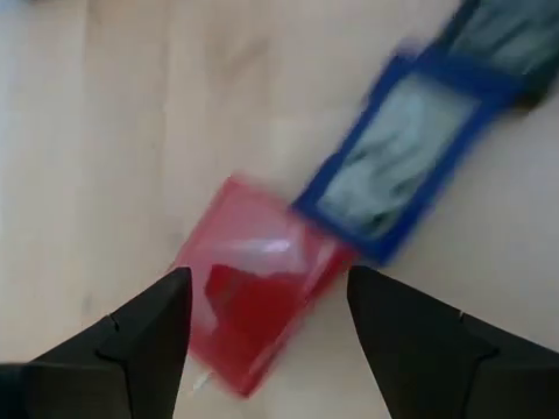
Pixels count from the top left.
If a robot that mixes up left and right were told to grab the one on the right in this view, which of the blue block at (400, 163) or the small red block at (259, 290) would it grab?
the small red block
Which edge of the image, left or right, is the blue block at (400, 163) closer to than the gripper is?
right
